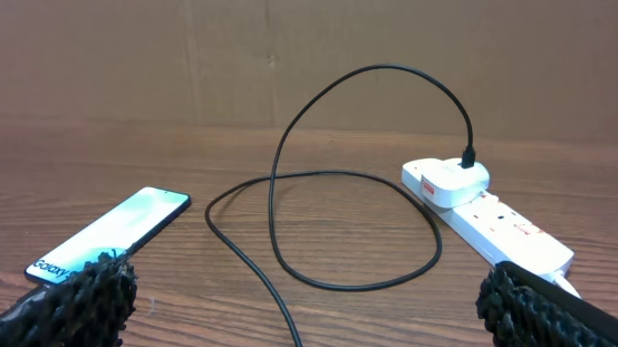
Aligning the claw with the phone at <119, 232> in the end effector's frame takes 20.9 centimeters to the left and 17.0 centimeters down.
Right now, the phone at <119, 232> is 35.7 centimeters from the gripper tips.
